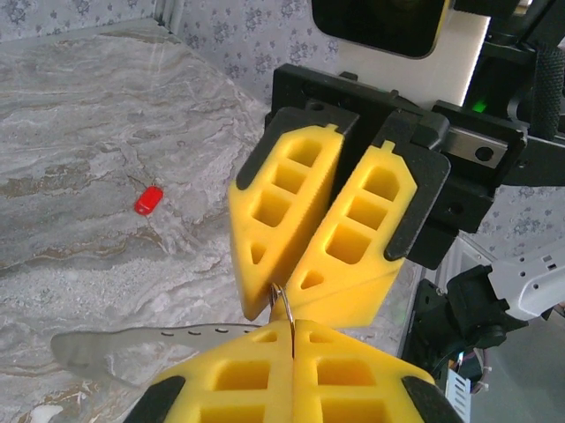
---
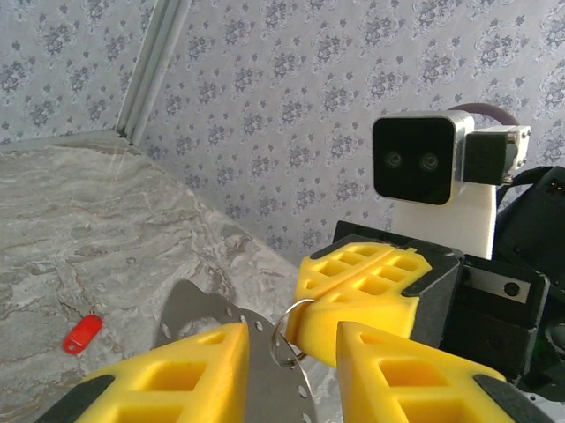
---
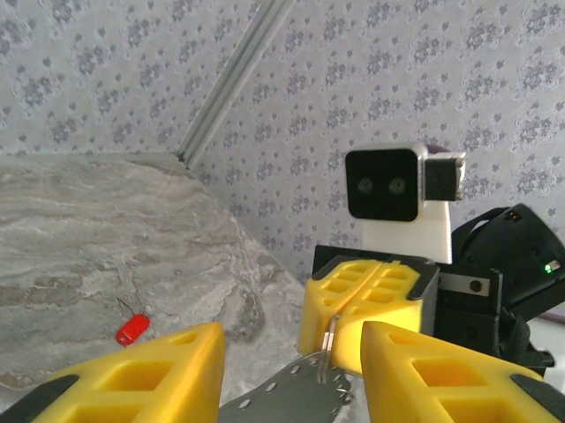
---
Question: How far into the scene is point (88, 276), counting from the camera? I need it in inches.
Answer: 17.2 inches.

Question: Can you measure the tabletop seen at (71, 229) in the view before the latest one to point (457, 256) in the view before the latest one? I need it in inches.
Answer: 19.2 inches.

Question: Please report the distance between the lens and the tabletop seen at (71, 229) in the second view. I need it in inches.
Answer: 18.5 inches.

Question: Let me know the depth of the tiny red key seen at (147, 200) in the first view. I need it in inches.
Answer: 17.4 inches.

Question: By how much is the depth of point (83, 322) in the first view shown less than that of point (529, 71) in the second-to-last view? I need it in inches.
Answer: 7.7 inches.

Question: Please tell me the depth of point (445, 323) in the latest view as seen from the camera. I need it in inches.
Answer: 7.0 inches.

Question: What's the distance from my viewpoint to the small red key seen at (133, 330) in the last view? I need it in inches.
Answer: 16.2 inches.

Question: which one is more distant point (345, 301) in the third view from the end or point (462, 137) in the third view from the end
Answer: Point (462, 137) in the third view from the end.

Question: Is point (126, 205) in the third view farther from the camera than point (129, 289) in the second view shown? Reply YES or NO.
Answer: YES.

